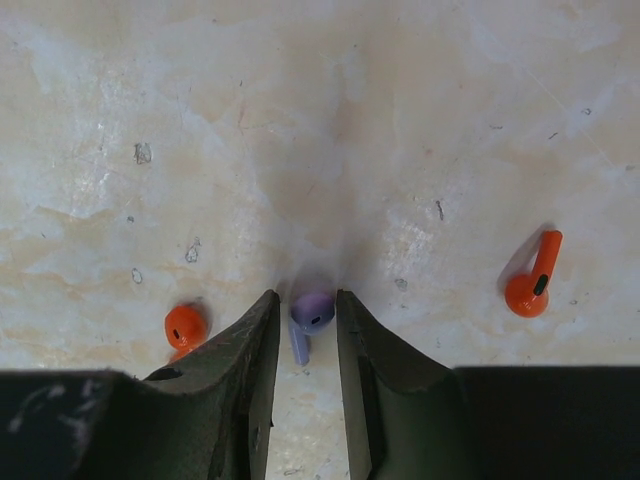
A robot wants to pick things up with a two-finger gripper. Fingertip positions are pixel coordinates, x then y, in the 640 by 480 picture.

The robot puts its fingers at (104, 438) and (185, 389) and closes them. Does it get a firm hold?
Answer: No

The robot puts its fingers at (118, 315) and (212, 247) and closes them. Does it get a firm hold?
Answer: No

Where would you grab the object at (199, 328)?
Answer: [[143, 361], [238, 281]]

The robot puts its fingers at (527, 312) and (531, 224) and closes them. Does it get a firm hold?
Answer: No

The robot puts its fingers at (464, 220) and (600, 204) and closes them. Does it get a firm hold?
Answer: No

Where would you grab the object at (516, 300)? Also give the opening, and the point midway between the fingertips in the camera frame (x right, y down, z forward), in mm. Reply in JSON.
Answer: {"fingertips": [[482, 266], [576, 274]], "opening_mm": 35, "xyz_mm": [77, 10, 143]}

